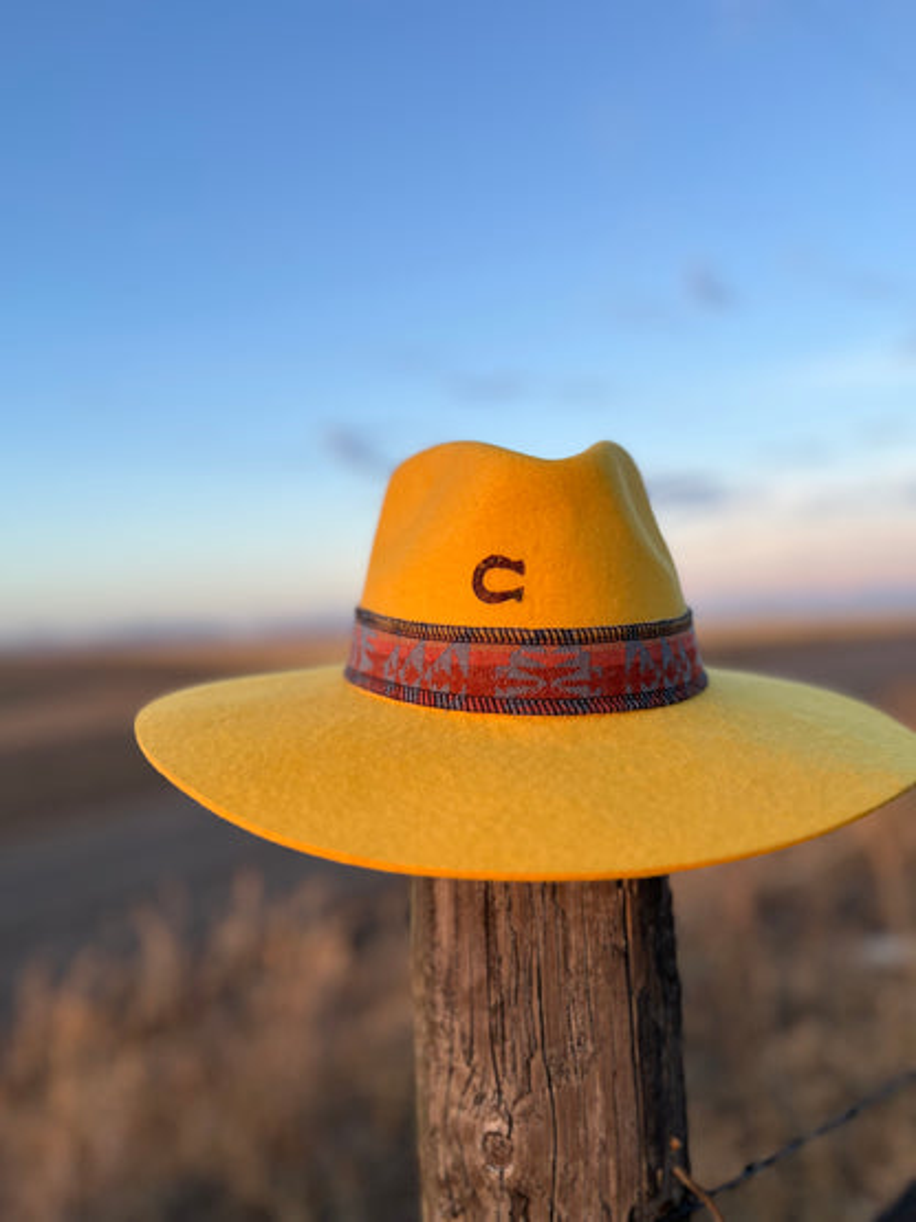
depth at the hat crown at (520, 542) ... 0.586 m
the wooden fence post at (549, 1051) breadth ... 0.129 m
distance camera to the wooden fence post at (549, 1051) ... 0.578 m
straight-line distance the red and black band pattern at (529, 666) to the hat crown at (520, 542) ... 0.064 m
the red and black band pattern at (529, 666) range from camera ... 0.565 m
